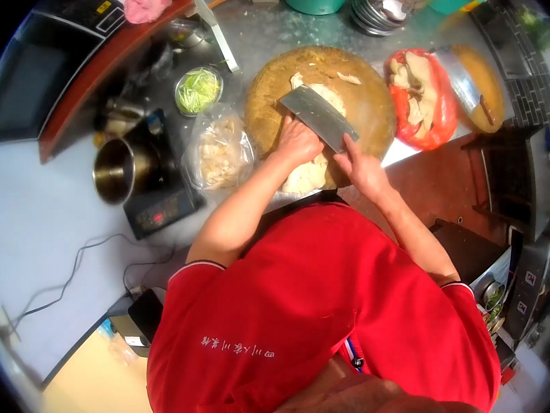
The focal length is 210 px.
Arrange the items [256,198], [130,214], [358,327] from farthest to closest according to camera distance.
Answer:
[130,214] > [256,198] > [358,327]

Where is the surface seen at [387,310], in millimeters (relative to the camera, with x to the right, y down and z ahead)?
(113, 105, 174)

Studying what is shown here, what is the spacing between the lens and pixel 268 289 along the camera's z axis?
9.22 inches

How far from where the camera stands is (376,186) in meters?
0.395

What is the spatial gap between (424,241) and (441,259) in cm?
5.5

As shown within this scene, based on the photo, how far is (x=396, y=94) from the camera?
0.495 metres

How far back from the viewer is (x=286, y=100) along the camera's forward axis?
1.453 feet

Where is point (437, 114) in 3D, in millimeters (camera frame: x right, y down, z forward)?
(496, -290, 468)

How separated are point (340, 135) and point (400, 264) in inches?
12.58

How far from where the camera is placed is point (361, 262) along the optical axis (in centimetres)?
24.8

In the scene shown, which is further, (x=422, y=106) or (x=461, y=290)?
(x=422, y=106)

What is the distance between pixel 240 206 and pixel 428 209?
166.6 cm

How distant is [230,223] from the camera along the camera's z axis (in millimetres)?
371

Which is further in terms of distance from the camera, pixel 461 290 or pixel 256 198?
pixel 256 198

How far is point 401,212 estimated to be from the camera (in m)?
0.364

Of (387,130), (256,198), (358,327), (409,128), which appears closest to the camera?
(358,327)

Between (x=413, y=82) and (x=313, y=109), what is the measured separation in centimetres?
38.2

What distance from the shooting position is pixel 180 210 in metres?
0.610

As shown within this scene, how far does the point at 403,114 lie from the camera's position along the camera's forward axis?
0.510 metres

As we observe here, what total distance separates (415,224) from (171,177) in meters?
0.644

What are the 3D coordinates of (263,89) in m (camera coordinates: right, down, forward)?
(-0.034, -0.296, 0.479)

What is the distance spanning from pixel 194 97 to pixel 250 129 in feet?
0.779

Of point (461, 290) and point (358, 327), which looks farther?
point (461, 290)
